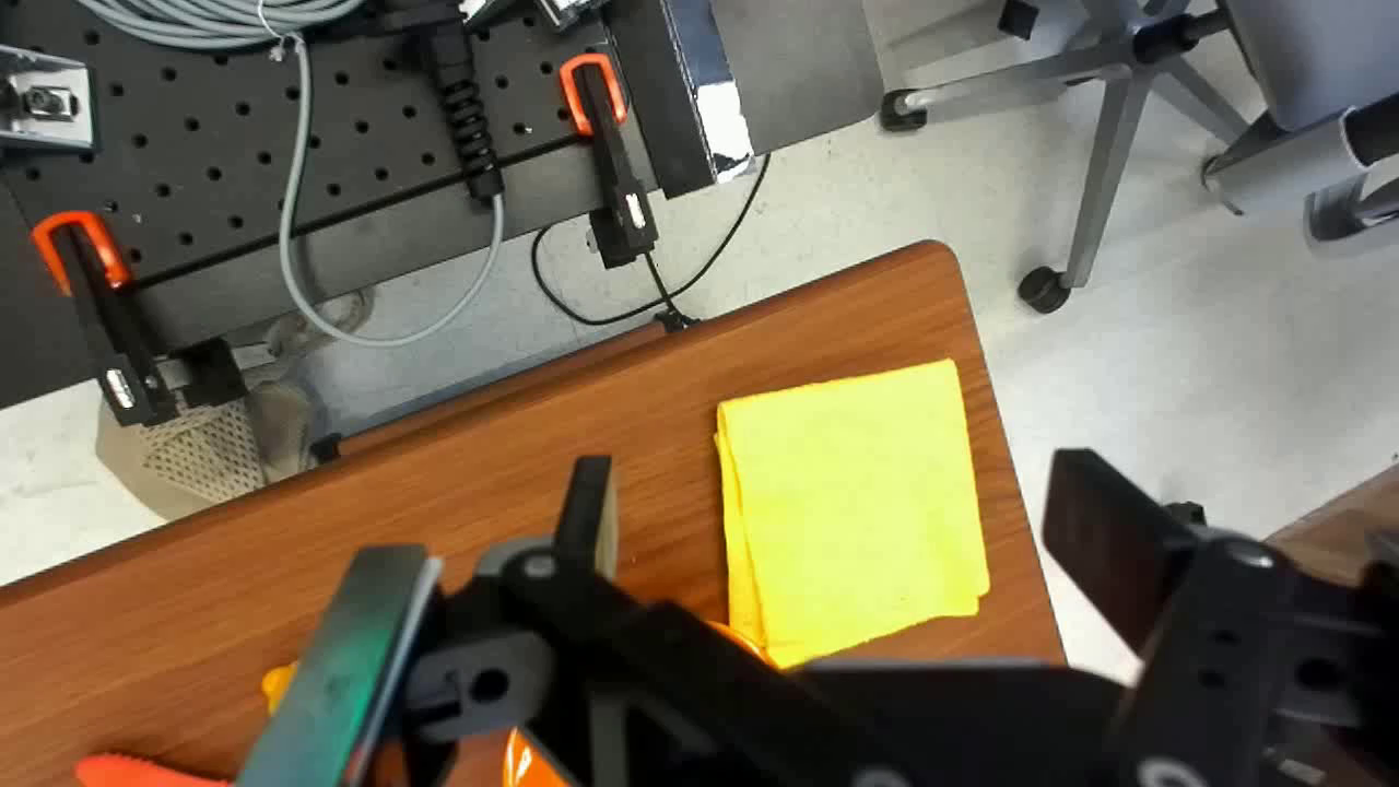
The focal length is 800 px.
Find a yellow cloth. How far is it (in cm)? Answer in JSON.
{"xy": [853, 517], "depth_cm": 46.4}
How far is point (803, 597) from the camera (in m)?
0.464
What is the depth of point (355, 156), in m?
0.413
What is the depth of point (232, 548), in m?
0.408
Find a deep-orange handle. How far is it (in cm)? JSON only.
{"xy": [74, 216], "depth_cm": 38.1}
